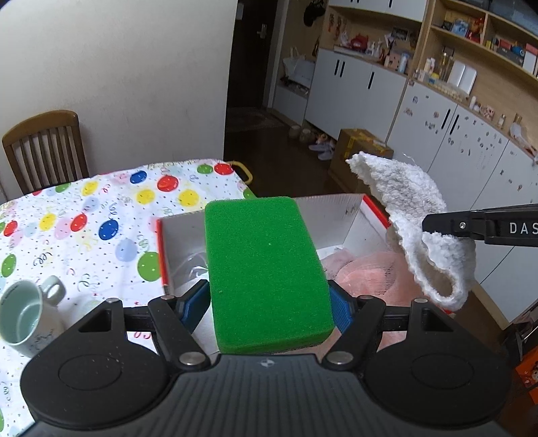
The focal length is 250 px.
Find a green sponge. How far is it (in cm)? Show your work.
Location: (266, 272)
Edge pixels: (209, 281), (322, 268)
Apparent size = √((322 - 209)² + (281 - 268)²) = 114 px
Physical size ≈ 6.0 cm
Distance = focal length · physical size / apparent size = 250 · 6.0 / 114 = 13.2 cm
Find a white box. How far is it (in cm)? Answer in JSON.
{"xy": [340, 215], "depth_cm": 34.4}
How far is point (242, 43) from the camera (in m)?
2.179
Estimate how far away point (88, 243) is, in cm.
32.3
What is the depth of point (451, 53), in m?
1.111
